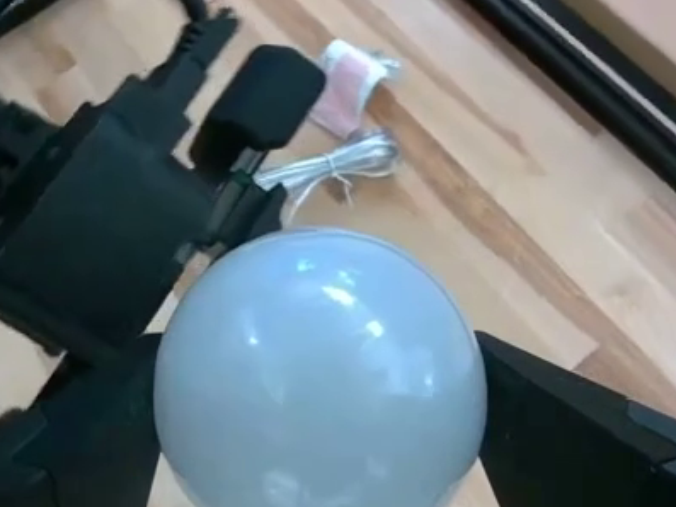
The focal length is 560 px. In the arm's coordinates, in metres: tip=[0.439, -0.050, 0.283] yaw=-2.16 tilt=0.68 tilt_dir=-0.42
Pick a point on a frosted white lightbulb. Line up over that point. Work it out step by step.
Frosted white lightbulb: at (317, 390)
Going straight down, the gripper lands at: (332, 362)
Gap right in the image ≈ -0.001 m
Gap up in the image ≈ -0.008 m
Image right, in the arm's axes = (cos(yaw), sin(yaw)) = (cos(-2.16), sin(-2.16)) = (-0.556, -0.831)
Image up, in the arm's axes = (-sin(yaw), cos(yaw)) = (0.831, -0.556)
Move = gap right × image right + gap up × image up = -0.001 × (-0.556, -0.831) + (-0.008) × (0.831, -0.556) = (-0.006, 0.005) m
New position = tip + move = (0.439, -0.050) + (-0.006, 0.005) = (0.433, -0.045) m
Length of the move = √((-0.006)² + 0.005²) = 0.008 m
Lined up before the move (within 0.02 m)? 0.008 < 0.02, so yes
